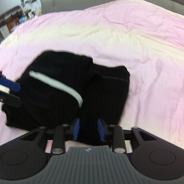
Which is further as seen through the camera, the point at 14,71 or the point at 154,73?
the point at 14,71

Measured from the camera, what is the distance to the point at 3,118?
270 millimetres

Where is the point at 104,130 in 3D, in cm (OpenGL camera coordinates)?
(1.2, -3.6, -9.2)

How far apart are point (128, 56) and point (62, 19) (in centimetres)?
63.7

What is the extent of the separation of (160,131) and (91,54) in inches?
14.08

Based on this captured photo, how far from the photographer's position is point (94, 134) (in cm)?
19.3

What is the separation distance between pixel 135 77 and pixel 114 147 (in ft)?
0.99

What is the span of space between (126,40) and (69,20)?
1.554ft

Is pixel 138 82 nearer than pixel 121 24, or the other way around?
pixel 138 82

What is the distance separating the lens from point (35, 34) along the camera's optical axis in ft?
2.02

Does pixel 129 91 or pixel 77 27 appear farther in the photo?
pixel 77 27

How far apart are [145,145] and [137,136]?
0.01 metres

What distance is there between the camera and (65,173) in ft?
0.12

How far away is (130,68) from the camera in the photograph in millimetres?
340

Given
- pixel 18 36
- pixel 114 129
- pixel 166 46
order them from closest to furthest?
pixel 114 129 < pixel 166 46 < pixel 18 36

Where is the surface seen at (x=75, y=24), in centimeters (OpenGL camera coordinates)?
(-10.3, 43.9, -57.7)

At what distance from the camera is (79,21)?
59.9 cm

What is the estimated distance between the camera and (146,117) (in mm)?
246

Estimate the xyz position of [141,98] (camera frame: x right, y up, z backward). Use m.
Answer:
(0.142, -0.017, -0.278)

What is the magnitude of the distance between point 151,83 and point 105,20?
524mm

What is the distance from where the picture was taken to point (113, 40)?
0.44 metres

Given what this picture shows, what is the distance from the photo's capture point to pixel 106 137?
3.38 inches

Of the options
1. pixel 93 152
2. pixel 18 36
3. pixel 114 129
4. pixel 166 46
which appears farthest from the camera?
pixel 18 36
